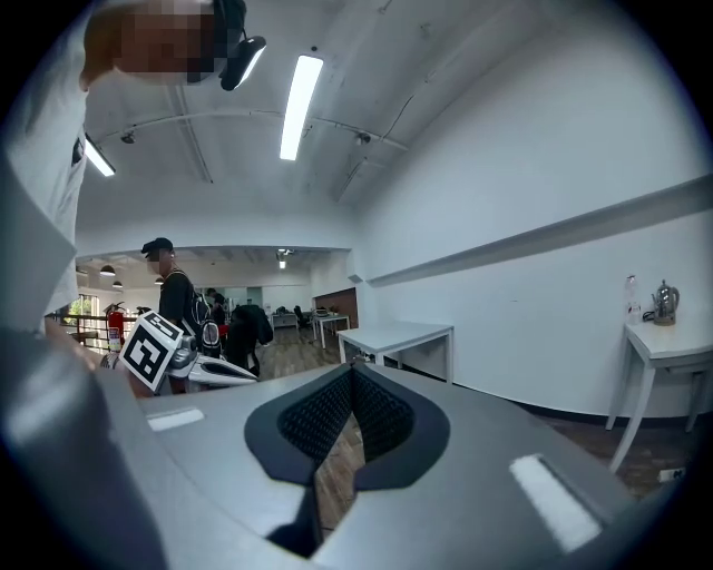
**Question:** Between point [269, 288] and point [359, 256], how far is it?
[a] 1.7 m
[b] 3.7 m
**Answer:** b

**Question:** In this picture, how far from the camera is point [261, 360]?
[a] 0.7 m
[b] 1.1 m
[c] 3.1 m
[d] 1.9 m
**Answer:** c

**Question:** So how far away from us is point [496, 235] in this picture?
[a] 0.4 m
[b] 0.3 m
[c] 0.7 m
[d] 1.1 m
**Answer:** d

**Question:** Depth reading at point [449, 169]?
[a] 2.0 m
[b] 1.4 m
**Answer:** b

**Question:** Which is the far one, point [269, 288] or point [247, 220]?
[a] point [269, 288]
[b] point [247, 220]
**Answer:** a

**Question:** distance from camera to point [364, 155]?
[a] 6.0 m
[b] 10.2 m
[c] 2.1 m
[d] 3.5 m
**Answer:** c

